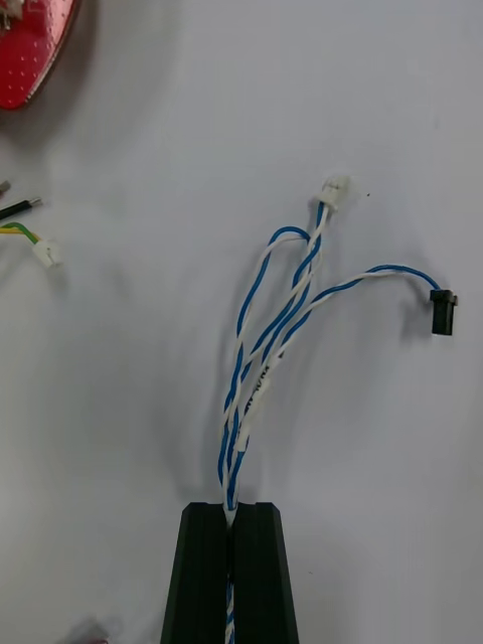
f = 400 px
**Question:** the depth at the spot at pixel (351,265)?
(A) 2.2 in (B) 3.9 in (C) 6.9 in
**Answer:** (B)

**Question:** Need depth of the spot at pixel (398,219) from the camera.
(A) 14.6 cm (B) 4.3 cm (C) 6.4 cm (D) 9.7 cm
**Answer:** (D)

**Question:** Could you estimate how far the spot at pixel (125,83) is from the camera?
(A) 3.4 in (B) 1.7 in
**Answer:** (A)

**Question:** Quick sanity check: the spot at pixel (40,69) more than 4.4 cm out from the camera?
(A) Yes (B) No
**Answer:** (A)

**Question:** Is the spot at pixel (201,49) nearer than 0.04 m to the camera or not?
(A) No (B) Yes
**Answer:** (A)

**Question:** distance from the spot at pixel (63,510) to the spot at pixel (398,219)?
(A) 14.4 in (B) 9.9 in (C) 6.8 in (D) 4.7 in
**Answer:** (D)

